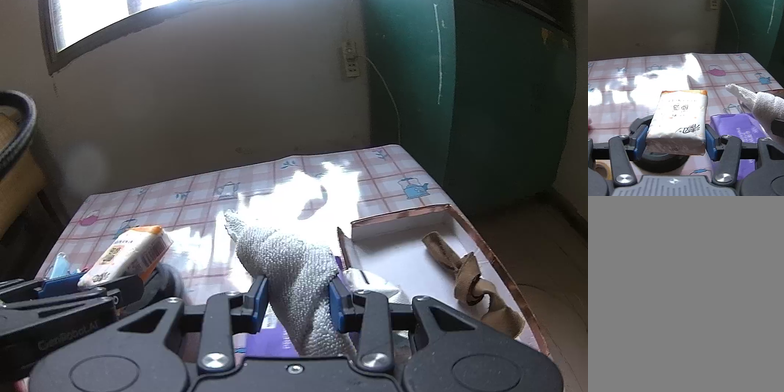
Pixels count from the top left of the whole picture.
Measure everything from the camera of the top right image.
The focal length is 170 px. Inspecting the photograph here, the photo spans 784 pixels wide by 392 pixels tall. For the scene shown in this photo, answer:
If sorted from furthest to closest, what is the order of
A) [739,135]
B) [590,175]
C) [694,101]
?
1. [739,135]
2. [694,101]
3. [590,175]

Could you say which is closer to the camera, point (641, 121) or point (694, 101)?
point (694, 101)

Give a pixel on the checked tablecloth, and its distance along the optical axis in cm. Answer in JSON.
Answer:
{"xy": [608, 81], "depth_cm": 48.0}

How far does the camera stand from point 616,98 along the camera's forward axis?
1.400ft

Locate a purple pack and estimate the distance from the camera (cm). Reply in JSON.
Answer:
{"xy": [739, 130], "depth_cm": 28.4}

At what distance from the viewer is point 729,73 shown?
0.56 meters

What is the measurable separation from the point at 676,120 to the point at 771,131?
0.411 feet

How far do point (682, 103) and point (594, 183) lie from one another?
120 mm

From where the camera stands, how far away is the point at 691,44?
127.1 centimetres

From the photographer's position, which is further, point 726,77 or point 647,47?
point 647,47

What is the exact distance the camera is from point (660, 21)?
106.9 centimetres

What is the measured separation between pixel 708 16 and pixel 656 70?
0.85m

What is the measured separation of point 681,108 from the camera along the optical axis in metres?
0.16

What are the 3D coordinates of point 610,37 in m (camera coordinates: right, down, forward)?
(-0.512, -0.412, 1.015)

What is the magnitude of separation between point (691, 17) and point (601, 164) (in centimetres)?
113.2

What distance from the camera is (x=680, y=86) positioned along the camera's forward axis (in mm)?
489

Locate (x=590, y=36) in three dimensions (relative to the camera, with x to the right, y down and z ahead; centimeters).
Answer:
(-64.5, -41.1, 95.1)

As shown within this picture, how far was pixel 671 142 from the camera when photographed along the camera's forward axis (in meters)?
0.13

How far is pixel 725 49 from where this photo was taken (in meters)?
1.23
